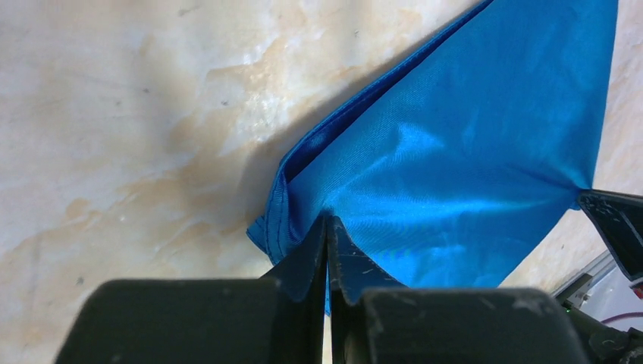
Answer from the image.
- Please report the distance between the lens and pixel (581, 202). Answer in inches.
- 11 inches.
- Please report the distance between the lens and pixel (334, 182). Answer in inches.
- 6 inches.
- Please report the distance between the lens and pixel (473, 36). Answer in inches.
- 6 inches.
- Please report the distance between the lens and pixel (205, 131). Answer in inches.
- 4 inches.
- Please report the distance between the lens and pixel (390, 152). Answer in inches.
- 6 inches.
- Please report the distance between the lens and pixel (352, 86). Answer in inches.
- 5 inches.
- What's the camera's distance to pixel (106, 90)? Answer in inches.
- 4 inches.
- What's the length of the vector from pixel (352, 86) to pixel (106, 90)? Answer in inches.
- 3 inches.
